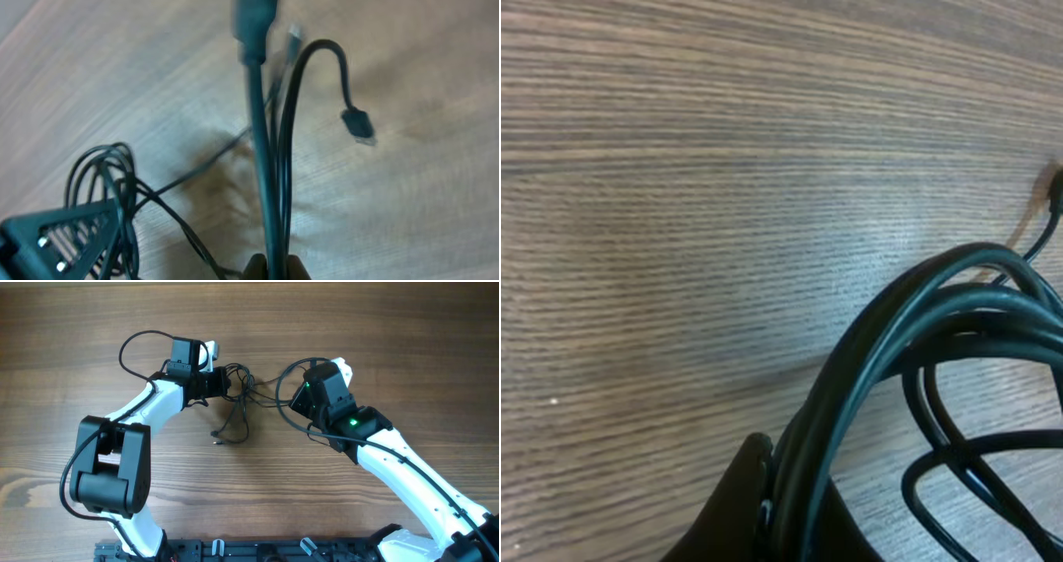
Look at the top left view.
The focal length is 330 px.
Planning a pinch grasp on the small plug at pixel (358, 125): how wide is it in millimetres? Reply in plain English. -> Around 17 mm across.
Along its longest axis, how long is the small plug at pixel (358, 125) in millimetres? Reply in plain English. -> It comes to about 29 mm.
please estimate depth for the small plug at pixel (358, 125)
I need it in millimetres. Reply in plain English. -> Depth: 230 mm.
